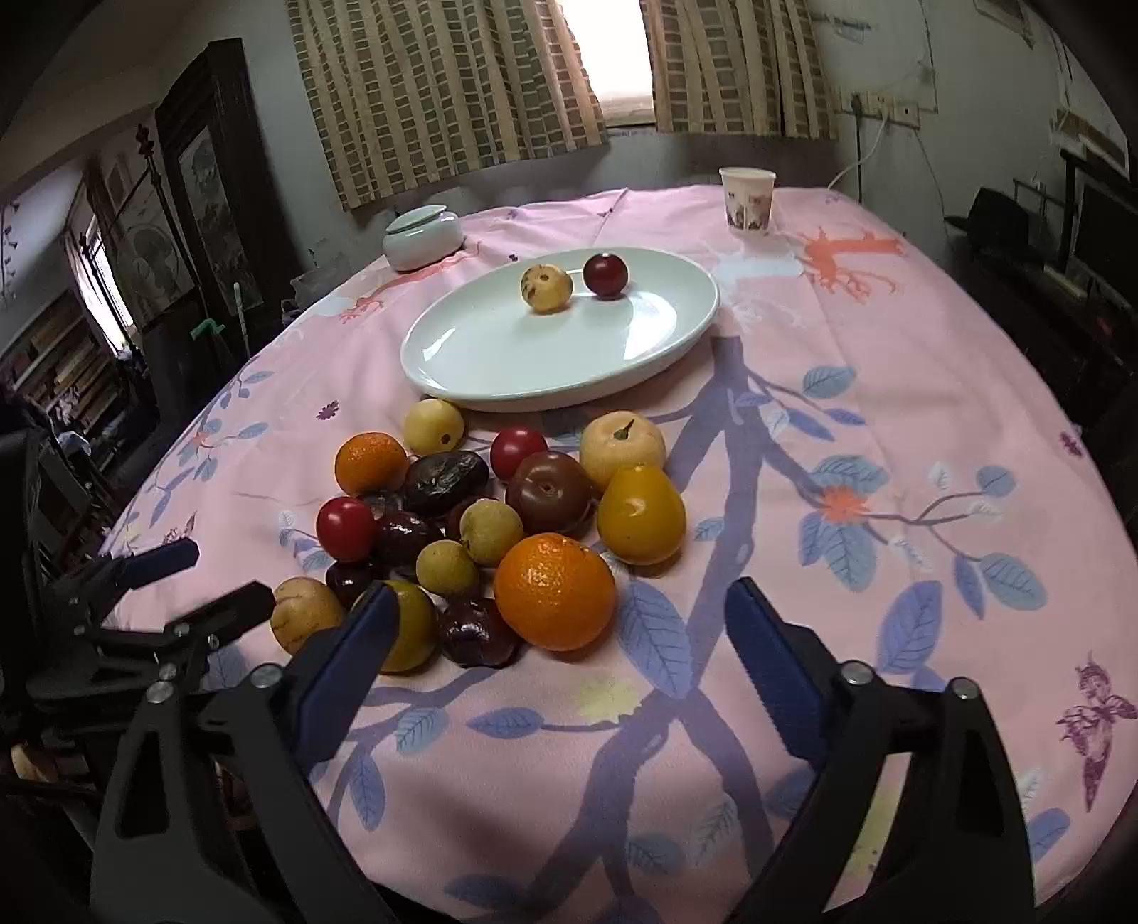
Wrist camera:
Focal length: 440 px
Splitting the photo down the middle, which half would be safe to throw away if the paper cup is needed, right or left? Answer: left
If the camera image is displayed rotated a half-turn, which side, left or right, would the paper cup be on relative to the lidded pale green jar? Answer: left
